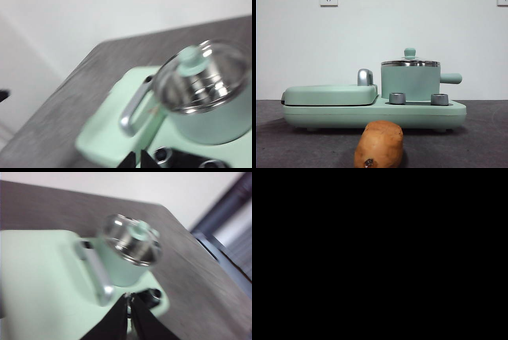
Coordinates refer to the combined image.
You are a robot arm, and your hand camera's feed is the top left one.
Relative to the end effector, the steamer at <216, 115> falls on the right.
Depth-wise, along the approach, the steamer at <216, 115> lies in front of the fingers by 185 mm.
